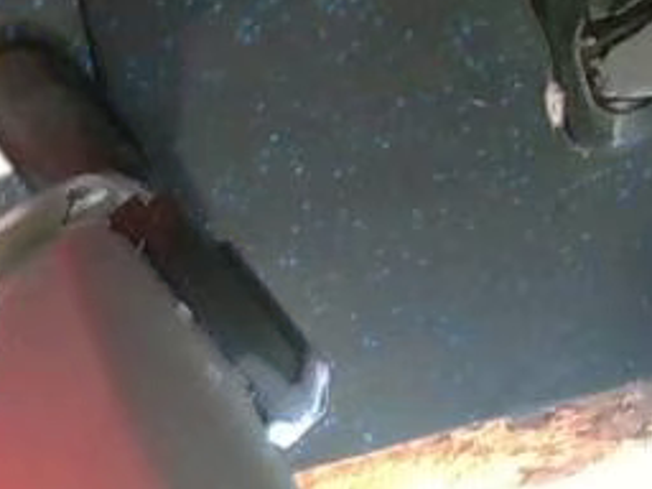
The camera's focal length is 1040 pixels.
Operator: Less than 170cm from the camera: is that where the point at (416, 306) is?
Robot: Yep
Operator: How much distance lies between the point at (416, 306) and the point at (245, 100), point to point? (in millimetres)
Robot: 189mm
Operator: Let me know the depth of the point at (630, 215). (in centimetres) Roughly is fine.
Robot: 74cm
